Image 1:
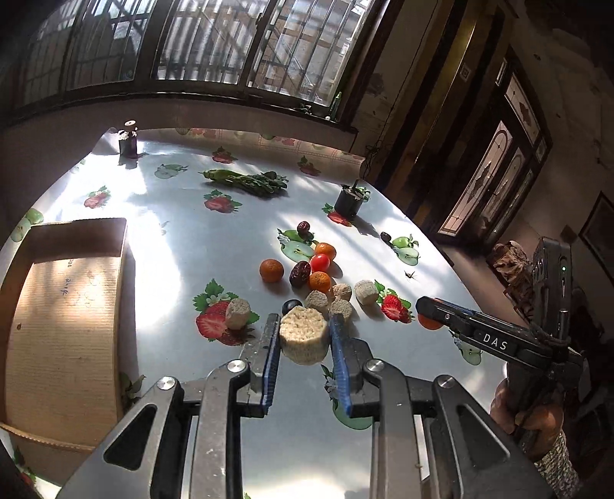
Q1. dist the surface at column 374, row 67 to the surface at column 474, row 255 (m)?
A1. approximately 3.05 m

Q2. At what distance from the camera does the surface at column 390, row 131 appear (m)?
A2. approximately 1.36 m

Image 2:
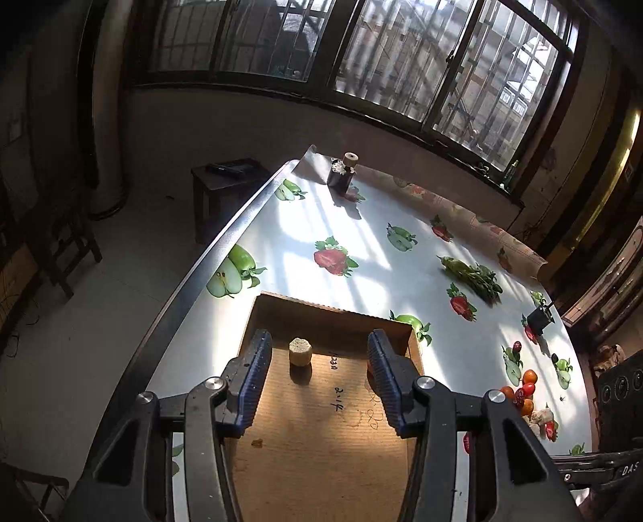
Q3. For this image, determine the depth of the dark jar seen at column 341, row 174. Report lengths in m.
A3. approximately 0.54 m

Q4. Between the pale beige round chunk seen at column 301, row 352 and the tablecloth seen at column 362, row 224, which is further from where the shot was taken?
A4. the tablecloth

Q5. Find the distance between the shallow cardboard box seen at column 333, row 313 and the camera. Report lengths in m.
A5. approximately 0.28 m

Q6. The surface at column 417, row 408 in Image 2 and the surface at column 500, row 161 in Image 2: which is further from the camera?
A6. the surface at column 500, row 161 in Image 2

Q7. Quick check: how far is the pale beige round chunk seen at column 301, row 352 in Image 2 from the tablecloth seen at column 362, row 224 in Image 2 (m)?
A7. approximately 0.33 m

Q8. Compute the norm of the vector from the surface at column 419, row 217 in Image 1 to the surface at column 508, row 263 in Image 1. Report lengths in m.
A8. approximately 2.37 m

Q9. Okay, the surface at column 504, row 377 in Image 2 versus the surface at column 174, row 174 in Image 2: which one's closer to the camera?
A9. the surface at column 504, row 377 in Image 2

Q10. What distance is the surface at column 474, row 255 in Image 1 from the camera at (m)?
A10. approximately 2.93 m

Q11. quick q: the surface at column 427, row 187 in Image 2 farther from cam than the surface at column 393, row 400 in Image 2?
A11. yes

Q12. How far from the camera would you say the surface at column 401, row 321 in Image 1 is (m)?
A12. approximately 0.34 m

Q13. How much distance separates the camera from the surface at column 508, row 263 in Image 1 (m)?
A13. approximately 2.53 m

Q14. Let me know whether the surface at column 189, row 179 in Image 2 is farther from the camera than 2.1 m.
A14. no

